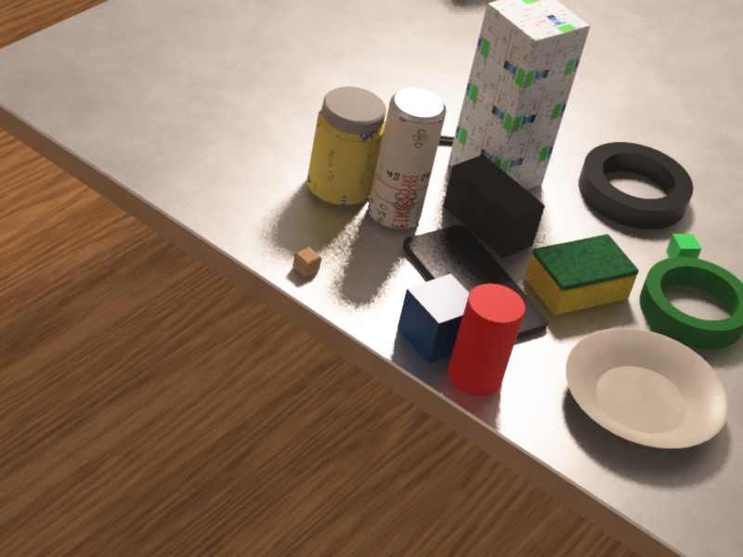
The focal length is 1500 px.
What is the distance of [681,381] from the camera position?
1342mm

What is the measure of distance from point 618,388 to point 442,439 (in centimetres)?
85.3

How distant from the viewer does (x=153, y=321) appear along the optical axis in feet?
7.36

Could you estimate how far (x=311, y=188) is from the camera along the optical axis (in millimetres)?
1461

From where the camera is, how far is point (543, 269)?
4.567ft

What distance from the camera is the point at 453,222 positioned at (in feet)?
4.83

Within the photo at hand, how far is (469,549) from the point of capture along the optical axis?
6.615ft

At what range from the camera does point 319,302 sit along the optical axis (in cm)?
135.2

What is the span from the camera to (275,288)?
1.36 meters

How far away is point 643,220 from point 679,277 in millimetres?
85

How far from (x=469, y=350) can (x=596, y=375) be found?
136mm

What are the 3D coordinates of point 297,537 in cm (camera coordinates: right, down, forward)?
(-9.8, 34.3, 198.2)

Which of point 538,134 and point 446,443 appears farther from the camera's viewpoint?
point 446,443

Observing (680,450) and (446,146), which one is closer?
(680,450)

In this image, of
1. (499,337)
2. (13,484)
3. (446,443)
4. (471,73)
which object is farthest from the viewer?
(446,443)

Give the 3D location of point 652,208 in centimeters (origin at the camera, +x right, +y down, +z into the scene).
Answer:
(28.1, -7.0, 150.3)

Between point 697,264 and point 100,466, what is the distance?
0.93 meters
